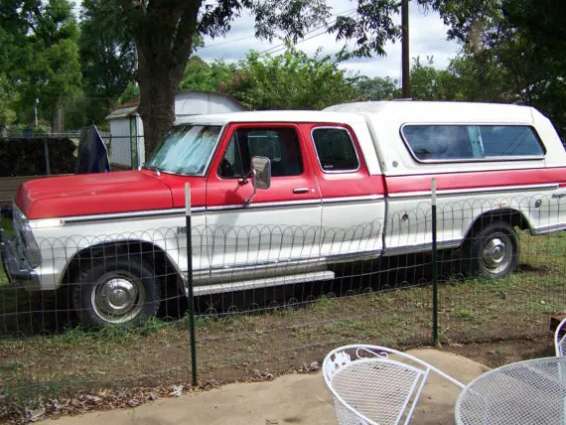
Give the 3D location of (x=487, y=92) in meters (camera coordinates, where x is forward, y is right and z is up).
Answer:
(24.09, 7.79, 4.57)

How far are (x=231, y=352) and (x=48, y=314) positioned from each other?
7.16 ft

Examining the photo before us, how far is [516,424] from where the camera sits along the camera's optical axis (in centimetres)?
267

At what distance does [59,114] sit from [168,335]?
1338 inches

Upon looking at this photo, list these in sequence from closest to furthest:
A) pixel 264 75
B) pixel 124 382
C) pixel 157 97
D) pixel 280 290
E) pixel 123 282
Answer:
pixel 124 382
pixel 123 282
pixel 280 290
pixel 157 97
pixel 264 75

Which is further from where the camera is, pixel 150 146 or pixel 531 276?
pixel 150 146

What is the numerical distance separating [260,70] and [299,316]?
1913 cm

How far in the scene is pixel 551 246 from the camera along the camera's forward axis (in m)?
9.37

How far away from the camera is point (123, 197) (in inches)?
225

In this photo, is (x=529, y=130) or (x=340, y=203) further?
(x=529, y=130)

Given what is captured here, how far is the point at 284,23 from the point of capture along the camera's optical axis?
12474 mm

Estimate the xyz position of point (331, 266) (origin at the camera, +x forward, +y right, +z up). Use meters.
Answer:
(7.10, 0.54, -0.61)

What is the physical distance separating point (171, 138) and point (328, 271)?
2287 millimetres

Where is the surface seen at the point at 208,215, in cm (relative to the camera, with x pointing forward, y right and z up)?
(595, -70, -3)

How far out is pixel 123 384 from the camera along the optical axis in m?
4.70

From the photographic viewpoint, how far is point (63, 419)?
13.8 feet

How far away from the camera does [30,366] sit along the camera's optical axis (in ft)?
16.5

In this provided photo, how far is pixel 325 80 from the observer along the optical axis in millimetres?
21243

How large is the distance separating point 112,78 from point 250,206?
53.1 meters

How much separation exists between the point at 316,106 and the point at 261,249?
14.9m

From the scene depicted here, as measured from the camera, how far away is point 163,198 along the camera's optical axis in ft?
19.1

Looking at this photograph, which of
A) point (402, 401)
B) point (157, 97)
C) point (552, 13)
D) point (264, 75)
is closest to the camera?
point (402, 401)

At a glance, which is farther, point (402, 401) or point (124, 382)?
point (124, 382)
